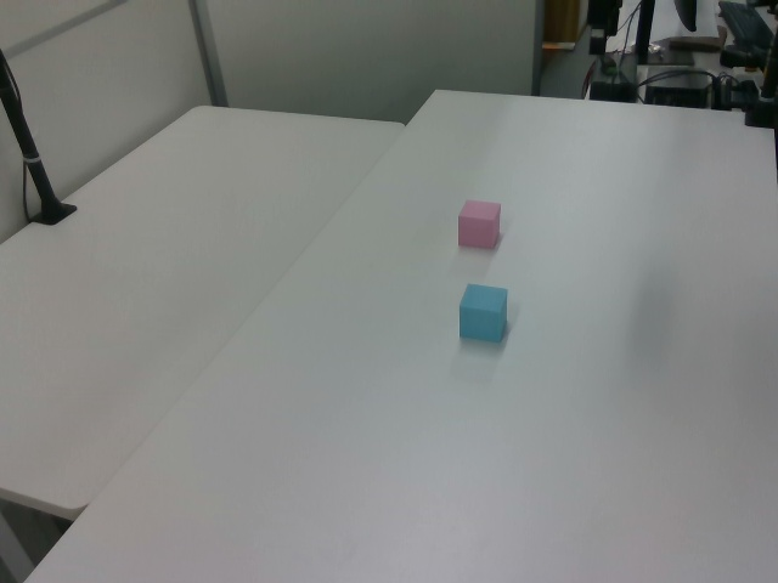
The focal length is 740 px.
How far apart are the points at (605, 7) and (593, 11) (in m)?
0.034
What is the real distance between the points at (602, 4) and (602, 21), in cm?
2.1
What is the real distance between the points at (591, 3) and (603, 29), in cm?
4.6
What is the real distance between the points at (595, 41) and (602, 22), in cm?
3.7
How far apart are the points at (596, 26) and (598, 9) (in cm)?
3.4
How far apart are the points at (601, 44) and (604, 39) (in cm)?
0.9
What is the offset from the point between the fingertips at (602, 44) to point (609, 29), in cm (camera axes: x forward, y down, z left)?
2.7, -3.0, -1.8
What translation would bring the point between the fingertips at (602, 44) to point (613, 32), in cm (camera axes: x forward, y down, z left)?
2.7, -2.7, -2.4
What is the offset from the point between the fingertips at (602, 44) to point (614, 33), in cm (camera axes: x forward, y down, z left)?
2.7, -2.5, -2.6
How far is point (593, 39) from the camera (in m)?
1.006
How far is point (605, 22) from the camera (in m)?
0.973
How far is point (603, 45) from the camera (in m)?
1.012
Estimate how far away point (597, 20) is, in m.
0.976
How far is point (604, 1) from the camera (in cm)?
96.0
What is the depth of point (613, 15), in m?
1.073
